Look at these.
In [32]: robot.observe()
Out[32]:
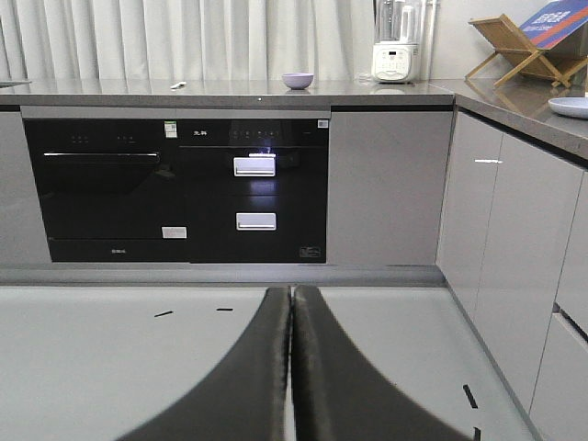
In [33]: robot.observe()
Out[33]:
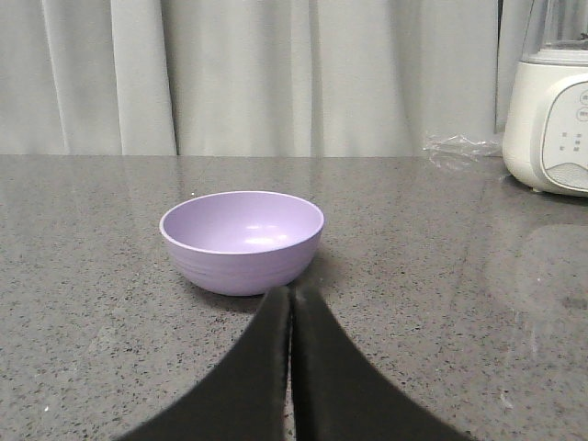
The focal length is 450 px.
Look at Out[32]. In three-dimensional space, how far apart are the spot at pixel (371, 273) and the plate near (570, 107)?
About 1.04 metres apart.
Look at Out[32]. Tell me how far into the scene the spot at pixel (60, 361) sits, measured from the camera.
The depth is 1.53 metres.
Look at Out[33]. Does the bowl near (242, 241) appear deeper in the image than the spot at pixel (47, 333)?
Yes
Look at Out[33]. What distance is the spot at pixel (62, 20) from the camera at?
Approximately 0.72 metres.
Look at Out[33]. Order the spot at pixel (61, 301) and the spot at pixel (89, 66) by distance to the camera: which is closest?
It's the spot at pixel (61, 301).
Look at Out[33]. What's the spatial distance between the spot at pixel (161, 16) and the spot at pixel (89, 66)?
0.15 metres
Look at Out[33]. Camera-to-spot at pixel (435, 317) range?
I'd estimate 0.34 metres.
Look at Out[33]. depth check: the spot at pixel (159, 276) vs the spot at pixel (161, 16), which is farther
The spot at pixel (161, 16), by depth.
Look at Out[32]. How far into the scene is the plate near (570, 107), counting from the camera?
Around 1.13 metres.
